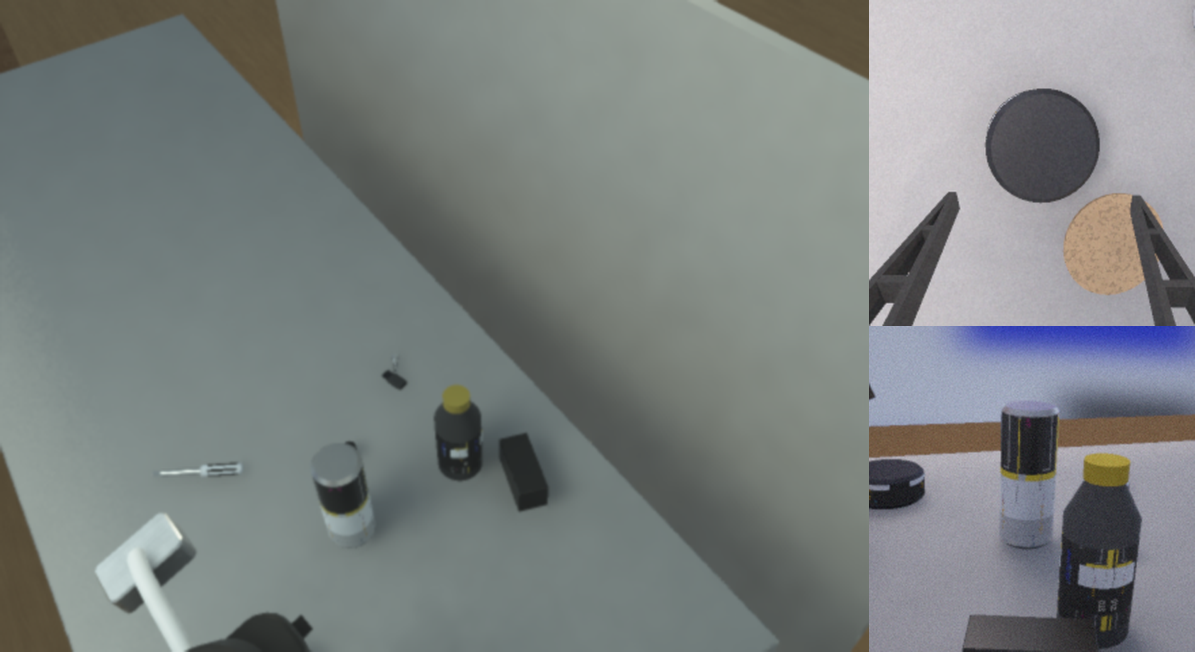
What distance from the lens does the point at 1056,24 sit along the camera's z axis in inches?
9.80

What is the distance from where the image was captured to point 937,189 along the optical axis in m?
0.264

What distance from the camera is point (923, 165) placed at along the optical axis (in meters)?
0.259

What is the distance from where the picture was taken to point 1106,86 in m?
0.263

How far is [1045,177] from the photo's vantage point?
0.236 metres

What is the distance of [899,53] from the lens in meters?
0.241

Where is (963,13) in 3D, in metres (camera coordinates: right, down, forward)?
(-0.050, -0.110, 0.240)

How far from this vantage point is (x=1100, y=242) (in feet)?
0.940

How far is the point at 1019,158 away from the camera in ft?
0.758

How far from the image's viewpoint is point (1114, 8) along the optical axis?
0.825 ft
